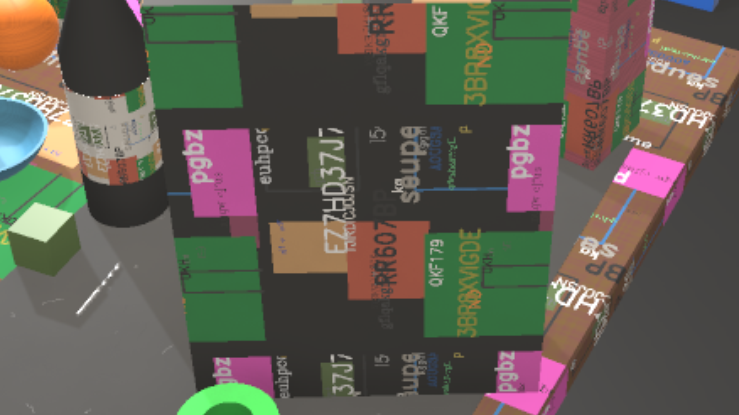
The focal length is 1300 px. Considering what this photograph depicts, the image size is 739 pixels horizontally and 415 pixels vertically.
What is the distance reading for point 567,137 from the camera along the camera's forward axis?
0.976m

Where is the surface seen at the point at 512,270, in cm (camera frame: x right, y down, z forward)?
(8.2, 3.6, 74.7)

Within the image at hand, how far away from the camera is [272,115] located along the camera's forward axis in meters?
0.675

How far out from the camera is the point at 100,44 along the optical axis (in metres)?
0.847

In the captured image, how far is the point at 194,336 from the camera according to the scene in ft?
2.563

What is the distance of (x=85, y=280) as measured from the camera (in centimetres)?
90.2

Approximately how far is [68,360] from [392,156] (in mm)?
284

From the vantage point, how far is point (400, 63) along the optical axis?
25.71 inches

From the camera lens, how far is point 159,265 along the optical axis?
91.1 centimetres

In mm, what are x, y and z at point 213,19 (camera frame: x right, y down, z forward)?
(-76, -92, 637)

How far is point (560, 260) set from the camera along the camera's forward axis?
90.5 centimetres

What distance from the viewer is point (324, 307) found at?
0.766 meters

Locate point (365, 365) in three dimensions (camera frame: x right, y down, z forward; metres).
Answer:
(-0.002, 0.095, 0.798)
